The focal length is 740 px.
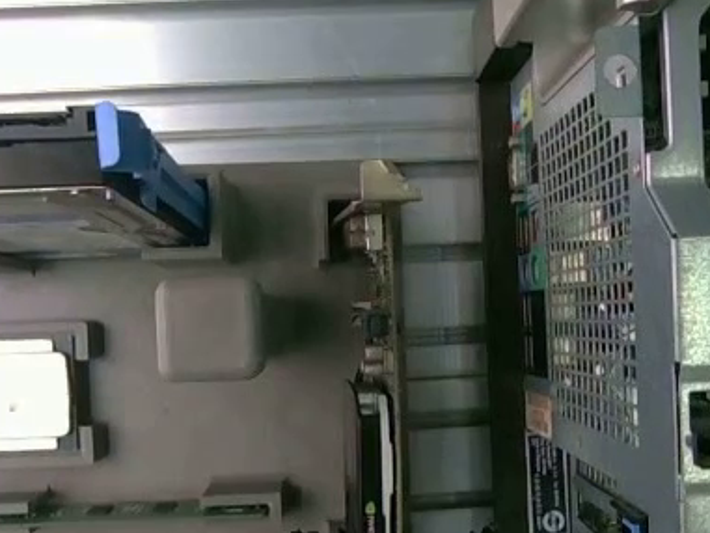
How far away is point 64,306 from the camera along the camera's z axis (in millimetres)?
339

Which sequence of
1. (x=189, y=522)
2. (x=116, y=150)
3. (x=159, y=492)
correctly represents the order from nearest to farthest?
(x=116, y=150)
(x=189, y=522)
(x=159, y=492)

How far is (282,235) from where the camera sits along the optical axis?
0.346 meters

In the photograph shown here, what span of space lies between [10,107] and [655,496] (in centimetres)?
32.1

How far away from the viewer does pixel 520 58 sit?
1.030ft

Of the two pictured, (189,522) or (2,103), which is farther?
(2,103)

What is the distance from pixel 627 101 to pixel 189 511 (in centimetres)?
24.1

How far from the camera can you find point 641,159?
0.202m

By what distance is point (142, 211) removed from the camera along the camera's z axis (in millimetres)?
227

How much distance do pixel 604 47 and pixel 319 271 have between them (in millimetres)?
176

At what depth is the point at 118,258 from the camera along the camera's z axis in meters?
0.341

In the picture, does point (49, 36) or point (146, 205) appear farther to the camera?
point (49, 36)

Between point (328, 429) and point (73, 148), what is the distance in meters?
0.190

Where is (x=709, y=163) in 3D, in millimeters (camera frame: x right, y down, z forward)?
(161, -47, 337)

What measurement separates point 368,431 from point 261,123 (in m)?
0.163

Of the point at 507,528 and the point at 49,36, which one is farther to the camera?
the point at 49,36

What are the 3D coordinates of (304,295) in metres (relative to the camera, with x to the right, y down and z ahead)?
(-0.023, 0.014, 0.344)

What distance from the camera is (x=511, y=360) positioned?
331mm

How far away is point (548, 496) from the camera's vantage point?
0.326 m

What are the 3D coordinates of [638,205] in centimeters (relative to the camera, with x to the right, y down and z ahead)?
(7.8, -1.7, 20.4)

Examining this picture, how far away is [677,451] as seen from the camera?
181 mm

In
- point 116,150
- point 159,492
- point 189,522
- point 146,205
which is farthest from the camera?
point 159,492

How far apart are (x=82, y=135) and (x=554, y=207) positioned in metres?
0.171
